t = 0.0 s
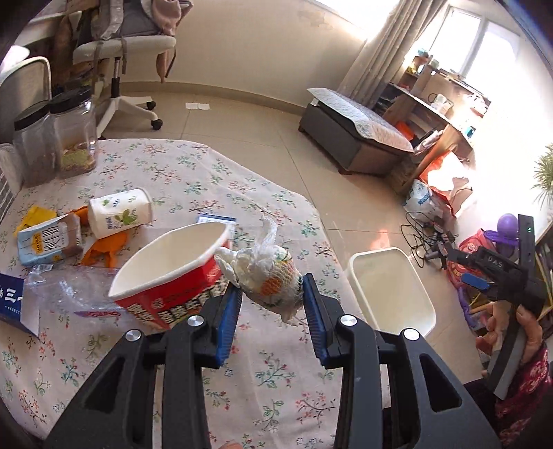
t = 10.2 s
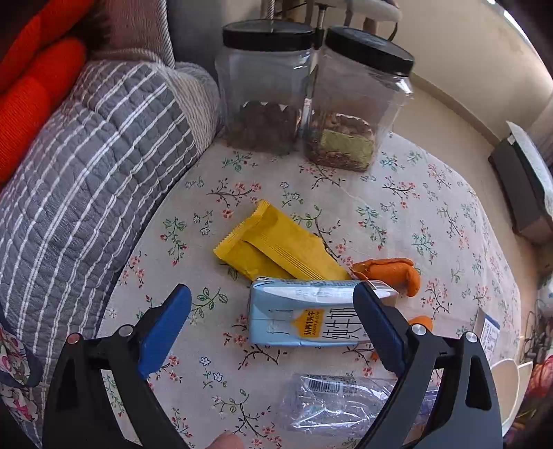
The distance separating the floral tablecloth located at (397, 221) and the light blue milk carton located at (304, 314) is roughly 16.9 centimeters.
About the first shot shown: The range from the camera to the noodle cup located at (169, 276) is 14.7 centimeters.
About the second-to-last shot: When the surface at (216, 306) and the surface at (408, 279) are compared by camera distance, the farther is the surface at (408, 279).
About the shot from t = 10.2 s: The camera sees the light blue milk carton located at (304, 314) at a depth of 15.0 centimeters.
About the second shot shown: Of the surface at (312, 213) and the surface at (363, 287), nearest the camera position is the surface at (363, 287).
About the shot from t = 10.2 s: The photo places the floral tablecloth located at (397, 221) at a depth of 22.9 centimeters.
